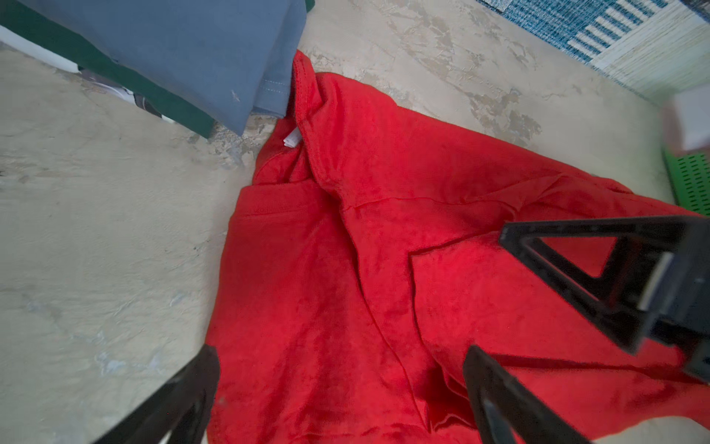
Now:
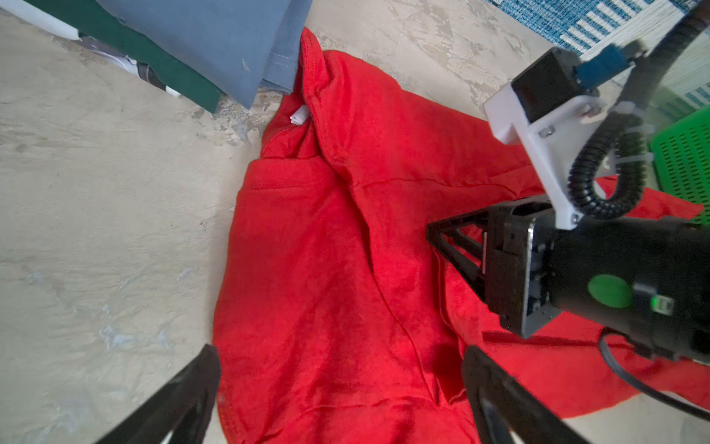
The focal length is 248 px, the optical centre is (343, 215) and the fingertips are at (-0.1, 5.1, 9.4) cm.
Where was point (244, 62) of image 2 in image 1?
[234, 93]
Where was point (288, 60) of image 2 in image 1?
[280, 86]
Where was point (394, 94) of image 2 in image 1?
[389, 112]
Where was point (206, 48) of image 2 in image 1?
[196, 81]
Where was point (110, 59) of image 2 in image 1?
[108, 89]
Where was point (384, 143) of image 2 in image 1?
[378, 163]
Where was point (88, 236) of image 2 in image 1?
[85, 263]
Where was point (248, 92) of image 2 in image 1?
[239, 121]
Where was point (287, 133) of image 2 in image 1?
[279, 157]
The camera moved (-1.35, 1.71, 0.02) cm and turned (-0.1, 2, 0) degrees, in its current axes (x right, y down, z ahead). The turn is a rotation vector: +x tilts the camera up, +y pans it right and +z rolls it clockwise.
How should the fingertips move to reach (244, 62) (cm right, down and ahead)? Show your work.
Same point in image 1: (234, 93)
Lens distortion: small
Corrected for the turn = (234, 93) rotated by (0.1, -2, 0) degrees = (223, 90)
Shift in y = 90 − 62 = 28 px
Pixels from centre = 90 − 215 = -125 px
Depth = (focal length × move down − pixels from centre × move ahead) ÷ shift = (248 × 1.71 − (-125) × 0.02) ÷ 28 = (424.08 − (-2.5)) ÷ 28 = 426.58 ÷ 28 = 15.2 cm
Right of the camera ≈ -6.1 cm
Down from the camera ≈ -8.8 cm
From the fingertips = (right, down, depth) − fingertips = (-6.1, -8.8, 15.2) − (-0.1, 5.1, 9.4) = (-6.0, -13.9, 5.8) cm
Is that point where the fingertips would close? no
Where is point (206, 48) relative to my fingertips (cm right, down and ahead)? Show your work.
Same point in image 1: (196, 81)
Lens distortion: small, but non-square pixels can throw off triangulation
Depth by eye ≈ 15.1 cm
Right of the camera ≈ -8.3 cm
Down from the camera ≈ -9.5 cm
From the fingertips = (right, down, depth) − fingertips = (-8.3, -9.5, 15.1) − (-0.1, 5.1, 9.4) = (-8.2, -14.6, 5.7) cm
Is that point where the fingertips would close? no
